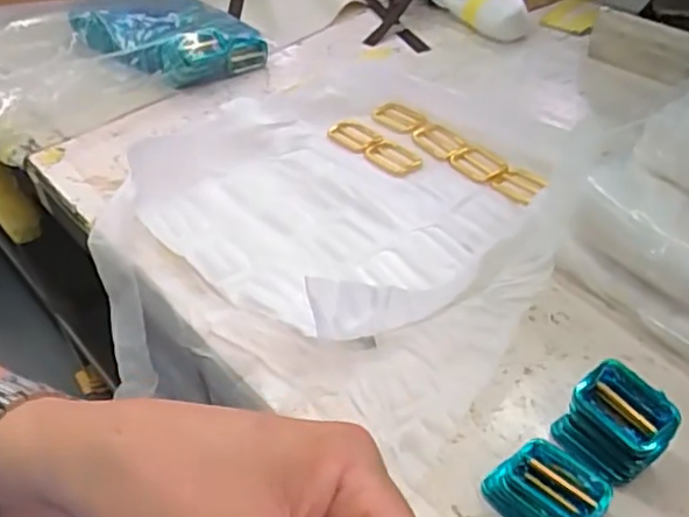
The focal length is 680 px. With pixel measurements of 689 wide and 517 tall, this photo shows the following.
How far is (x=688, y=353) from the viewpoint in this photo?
0.38 meters

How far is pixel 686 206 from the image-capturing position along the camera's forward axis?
0.38 meters

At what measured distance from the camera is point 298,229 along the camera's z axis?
0.49 meters

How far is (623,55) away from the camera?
25.59 inches

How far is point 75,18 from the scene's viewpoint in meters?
0.64

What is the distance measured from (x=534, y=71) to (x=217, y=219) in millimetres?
346

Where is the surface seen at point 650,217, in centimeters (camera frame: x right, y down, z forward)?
(16.7, -2.2, 37.0)

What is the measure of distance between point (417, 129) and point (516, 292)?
230mm

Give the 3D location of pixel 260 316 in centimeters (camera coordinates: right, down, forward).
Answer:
(-5.2, 3.6, 41.9)

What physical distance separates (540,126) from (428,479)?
327 mm

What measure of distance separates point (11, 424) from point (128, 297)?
269mm

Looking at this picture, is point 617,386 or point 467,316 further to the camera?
point 467,316

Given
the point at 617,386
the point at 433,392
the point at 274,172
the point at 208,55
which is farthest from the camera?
the point at 208,55

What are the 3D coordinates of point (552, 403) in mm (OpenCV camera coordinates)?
(115, 80, 370)

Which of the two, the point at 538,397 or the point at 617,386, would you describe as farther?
the point at 538,397

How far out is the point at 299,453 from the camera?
0.22m

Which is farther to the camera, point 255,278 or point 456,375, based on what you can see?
point 255,278

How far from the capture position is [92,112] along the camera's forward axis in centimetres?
63.4

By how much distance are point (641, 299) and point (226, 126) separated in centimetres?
34.5

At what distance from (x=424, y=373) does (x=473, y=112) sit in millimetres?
286

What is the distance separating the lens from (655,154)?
0.40m

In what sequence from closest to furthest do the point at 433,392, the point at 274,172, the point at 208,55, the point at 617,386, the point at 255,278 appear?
1. the point at 617,386
2. the point at 433,392
3. the point at 255,278
4. the point at 274,172
5. the point at 208,55

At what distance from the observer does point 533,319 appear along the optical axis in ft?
1.38
